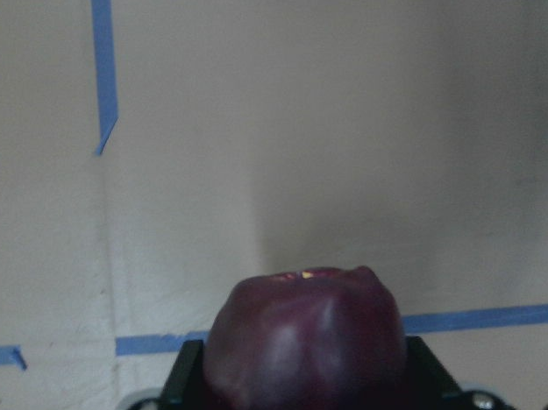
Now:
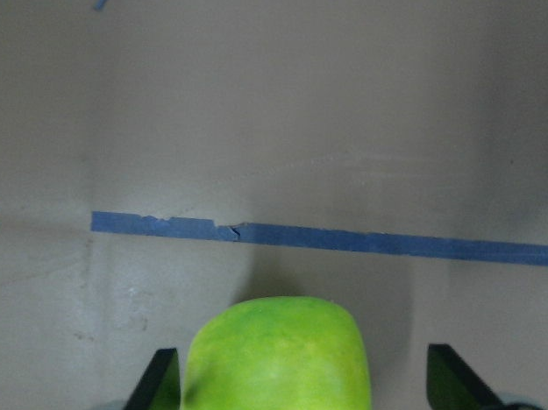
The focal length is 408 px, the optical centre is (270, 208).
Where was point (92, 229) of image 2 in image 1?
[117, 354]
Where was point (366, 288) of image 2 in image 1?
hidden
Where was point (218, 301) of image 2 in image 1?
hidden
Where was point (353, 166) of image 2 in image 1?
[347, 261]
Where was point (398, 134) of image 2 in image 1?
[381, 226]
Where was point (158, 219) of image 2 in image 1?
[176, 335]
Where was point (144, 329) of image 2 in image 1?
out of view
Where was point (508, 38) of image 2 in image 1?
[463, 129]
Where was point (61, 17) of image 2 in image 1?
[67, 170]
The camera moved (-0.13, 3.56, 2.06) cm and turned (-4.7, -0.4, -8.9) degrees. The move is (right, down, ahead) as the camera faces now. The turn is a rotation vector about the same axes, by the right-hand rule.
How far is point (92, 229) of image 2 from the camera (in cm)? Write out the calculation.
Same point in image 1: (117, 354)
Lens distortion: small
Corrected for the turn = (117, 354) rotated by (4.7, 0.4, 8.9) degrees = (106, 293)
Shift in y = 293 - 229 = 64 px
Pixels from centre = 293 - 208 = 85 px
Depth = (focal length * move down - pixels from centre * move ahead) / shift = (408 * 3.56 - 85 * 2.06) / 64 = (1452.48 - 175.1) / 64 = 1277.38 / 64 = 20.0 cm
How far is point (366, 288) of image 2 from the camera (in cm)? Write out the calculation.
Same point in image 1: hidden, so can't triangulate
Depth ~ 19.7 cm
